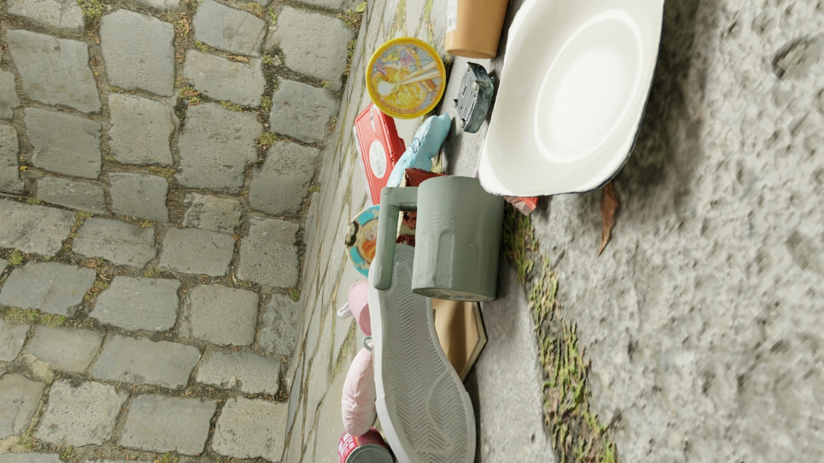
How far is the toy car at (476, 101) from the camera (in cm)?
65.2
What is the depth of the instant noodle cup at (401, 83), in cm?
92.1
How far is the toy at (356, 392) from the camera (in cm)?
81.4
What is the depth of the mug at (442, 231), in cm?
56.0
